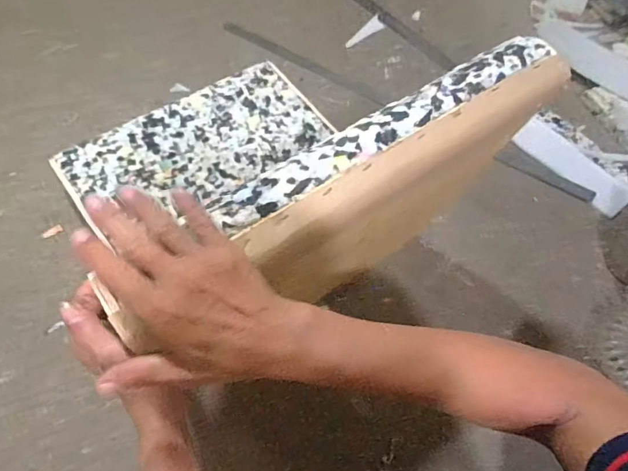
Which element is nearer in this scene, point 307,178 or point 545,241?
point 307,178

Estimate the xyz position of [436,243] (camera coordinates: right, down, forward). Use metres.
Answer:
(0.257, 0.018, 0.935)

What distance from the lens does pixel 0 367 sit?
792 millimetres

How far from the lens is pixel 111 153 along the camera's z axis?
920 mm

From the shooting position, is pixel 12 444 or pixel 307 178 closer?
pixel 307 178

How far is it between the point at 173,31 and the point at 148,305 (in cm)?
129.0

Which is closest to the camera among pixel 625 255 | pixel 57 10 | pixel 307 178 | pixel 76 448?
pixel 307 178

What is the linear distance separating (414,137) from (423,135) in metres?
0.010

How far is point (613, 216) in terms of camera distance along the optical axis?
0.945 metres

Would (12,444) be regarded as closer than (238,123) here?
Yes

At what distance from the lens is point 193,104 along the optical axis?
3.253ft

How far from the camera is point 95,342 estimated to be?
349 mm

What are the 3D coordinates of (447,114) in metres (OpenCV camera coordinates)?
(0.126, -0.112, 0.432)

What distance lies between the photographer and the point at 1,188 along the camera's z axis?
103.0 cm

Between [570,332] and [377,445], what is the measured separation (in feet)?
1.414

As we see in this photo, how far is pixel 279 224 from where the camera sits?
1.210ft

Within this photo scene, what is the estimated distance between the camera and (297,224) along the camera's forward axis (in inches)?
14.62

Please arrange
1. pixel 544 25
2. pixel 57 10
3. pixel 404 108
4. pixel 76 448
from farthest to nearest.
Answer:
1. pixel 57 10
2. pixel 544 25
3. pixel 76 448
4. pixel 404 108

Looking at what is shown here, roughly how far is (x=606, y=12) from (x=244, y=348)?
1524 millimetres

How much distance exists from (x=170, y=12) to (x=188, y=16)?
0.203 feet

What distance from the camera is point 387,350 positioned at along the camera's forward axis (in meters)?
0.315

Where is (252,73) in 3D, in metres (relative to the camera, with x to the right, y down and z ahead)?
(-0.129, -0.347, 1.045)

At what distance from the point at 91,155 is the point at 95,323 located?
0.657 m
